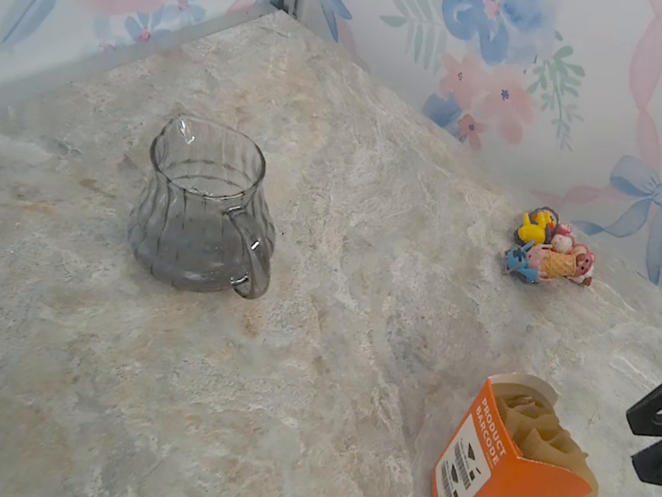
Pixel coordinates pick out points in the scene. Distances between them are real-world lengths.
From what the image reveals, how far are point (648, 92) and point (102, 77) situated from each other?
58.5cm

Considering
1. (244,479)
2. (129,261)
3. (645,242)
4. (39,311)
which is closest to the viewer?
(244,479)

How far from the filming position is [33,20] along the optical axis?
0.57 meters

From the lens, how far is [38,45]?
592mm

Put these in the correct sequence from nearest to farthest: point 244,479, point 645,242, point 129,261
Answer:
point 244,479
point 129,261
point 645,242

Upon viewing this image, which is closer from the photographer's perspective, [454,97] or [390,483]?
[390,483]

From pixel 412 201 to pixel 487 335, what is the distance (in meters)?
0.17

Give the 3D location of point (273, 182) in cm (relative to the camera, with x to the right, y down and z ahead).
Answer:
(-5.0, -6.0, 56.1)

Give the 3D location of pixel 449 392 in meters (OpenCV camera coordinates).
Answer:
(0.106, 0.118, 0.451)

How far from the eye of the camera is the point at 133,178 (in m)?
0.53

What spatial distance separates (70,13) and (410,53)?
384 millimetres

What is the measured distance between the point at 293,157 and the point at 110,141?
0.16 metres

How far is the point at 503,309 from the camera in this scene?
52.2 cm

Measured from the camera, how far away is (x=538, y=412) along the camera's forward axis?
1.132 feet

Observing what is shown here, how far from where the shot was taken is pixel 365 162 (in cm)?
61.2

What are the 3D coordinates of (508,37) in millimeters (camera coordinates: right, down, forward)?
(225, -247, 640)

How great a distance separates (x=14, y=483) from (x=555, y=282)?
0.49 metres

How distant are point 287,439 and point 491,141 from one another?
491 mm

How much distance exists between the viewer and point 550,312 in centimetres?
53.2

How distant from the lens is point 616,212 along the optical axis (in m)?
0.65

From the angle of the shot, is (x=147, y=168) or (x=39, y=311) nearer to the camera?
(x=39, y=311)

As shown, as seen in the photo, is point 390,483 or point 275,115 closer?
point 390,483

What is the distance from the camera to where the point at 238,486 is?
14.92 inches
